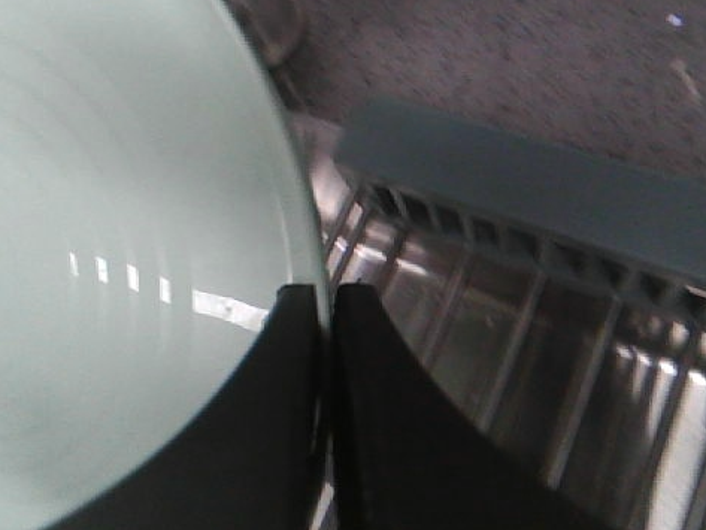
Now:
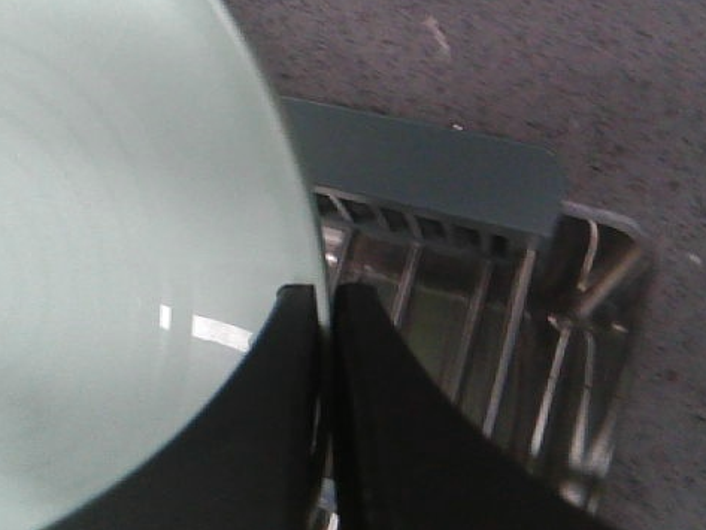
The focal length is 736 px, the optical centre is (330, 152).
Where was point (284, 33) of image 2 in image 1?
[505, 62]
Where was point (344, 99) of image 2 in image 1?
[574, 139]
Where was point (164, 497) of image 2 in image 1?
on the gripper
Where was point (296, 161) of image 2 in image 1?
moved
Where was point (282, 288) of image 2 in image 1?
on the gripper
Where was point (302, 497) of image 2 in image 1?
on the gripper
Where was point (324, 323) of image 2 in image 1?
on the gripper
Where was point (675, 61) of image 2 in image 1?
out of view
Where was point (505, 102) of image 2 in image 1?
out of view
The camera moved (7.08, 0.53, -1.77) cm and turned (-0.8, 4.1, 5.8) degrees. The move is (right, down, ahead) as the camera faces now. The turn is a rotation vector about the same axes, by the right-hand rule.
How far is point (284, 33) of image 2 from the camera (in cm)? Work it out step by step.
Match in image 1: (505, 62)
Lens distortion: small
Without the rotation = (505, 62) rotated by (0.8, -4.1, -5.8) degrees = (440, 38)
Shift in x = 440 - 284 = 156 px
Pixels from centre = 440 - 330 = 110 px
Depth = (focal length * move right - pixels from centre * move ahead) / shift = (736 * 7.08 - 110 * (-1.77)) / 156 = (5210.88 - (-194.7)) / 156 = 5405.58 / 156 = 34.7 cm
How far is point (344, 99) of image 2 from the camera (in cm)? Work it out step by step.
Match in image 1: (574, 139)
Lens distortion: small
Without the rotation = (574, 139) rotated by (0.8, -4.1, -5.8) degrees = (514, 108)
Shift in x = 514 - 344 = 170 px
Pixels from centre = 514 - 330 = 184 px
Depth = (focal length * move right - pixels from centre * move ahead) / shift = (736 * 7.08 - 184 * (-1.77)) / 170 = (5210.88 - (-325.68)) / 170 = 5536.56 / 170 = 32.6 cm
